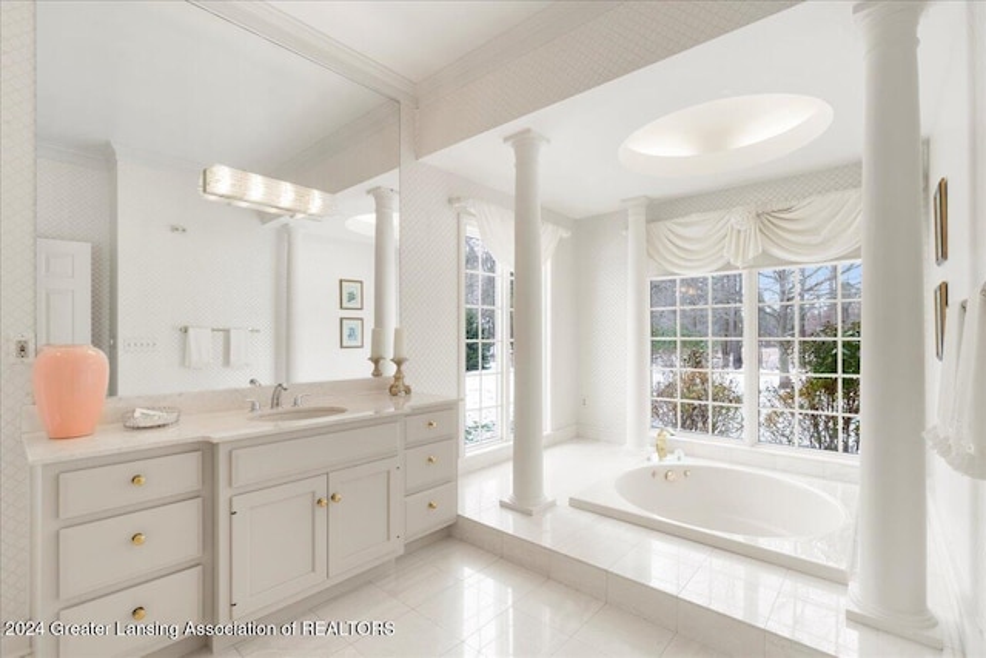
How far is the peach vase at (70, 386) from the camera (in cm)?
159.5
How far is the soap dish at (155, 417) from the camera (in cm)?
183.4
